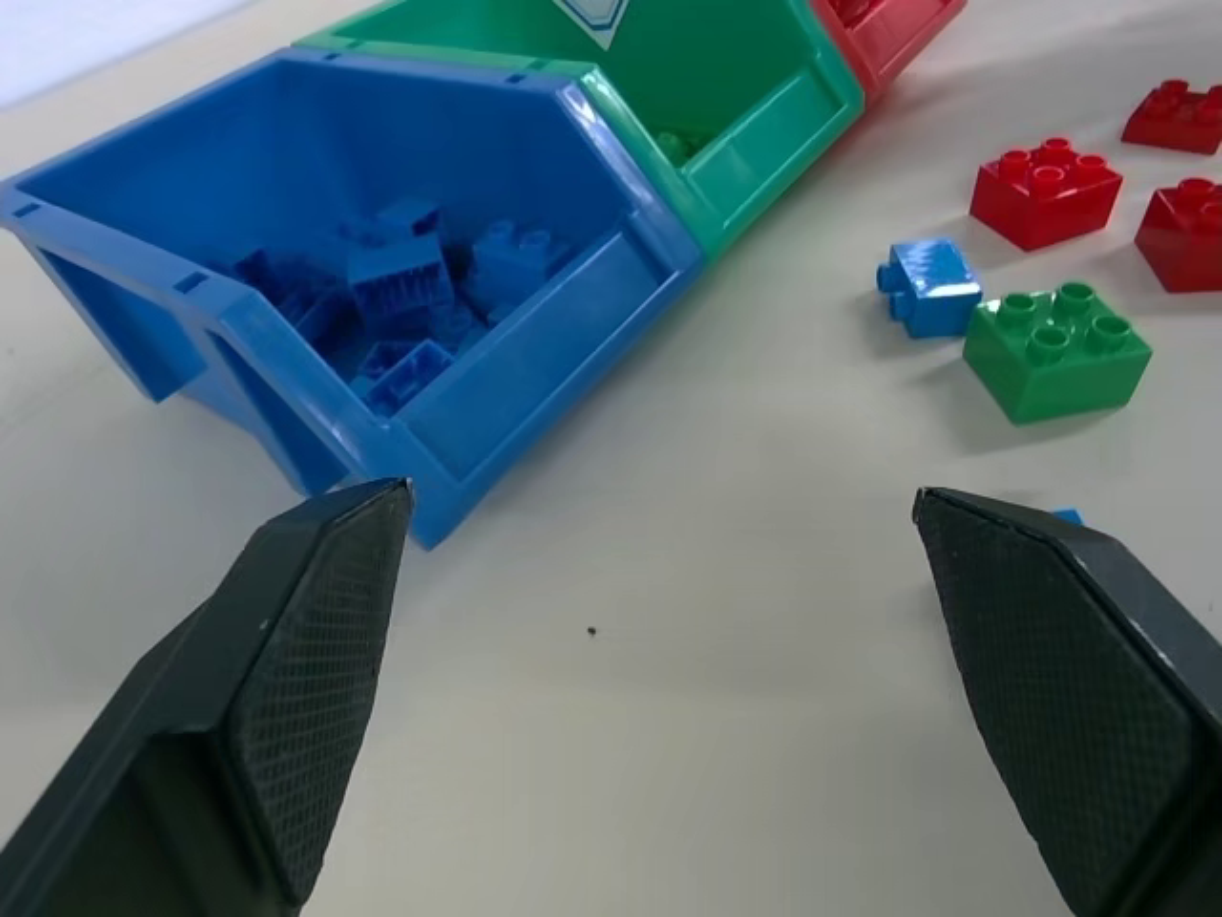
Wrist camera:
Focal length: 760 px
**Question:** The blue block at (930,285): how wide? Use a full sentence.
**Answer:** The estimated width of the blue block at (930,285) is 1.2 in.

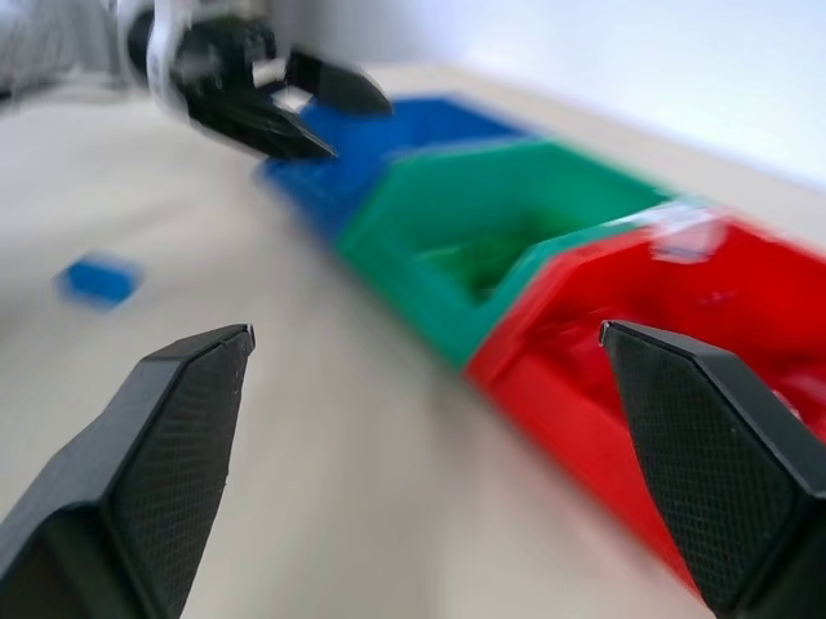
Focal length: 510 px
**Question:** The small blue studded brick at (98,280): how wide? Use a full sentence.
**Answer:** The estimated width of the small blue studded brick at (98,280) is 1.6 in.

